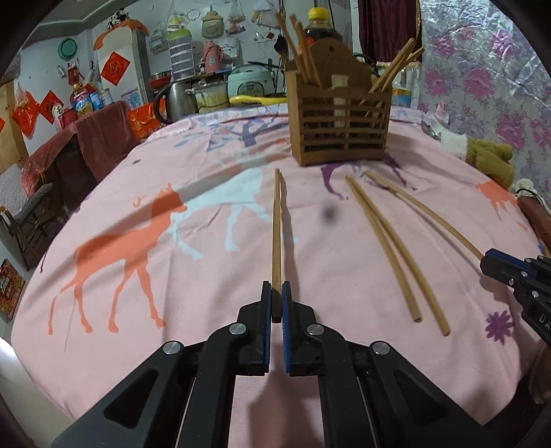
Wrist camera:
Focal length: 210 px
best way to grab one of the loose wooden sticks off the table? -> Pinch it gently across its thin width near the middle, keeping the fingertips just above the tabletop.
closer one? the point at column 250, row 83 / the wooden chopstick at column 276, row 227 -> The wooden chopstick.
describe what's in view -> A gripper reaches over a pink table with an animal-print cover, where loose wooden sticks lie in front of a wooden holder full of more sticks, with kitchen items behind.
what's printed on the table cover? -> orange and pale blue animal silhouettes, plus purple floral shapes
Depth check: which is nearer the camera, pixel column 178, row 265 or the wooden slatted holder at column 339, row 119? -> Pixel column 178, row 265.
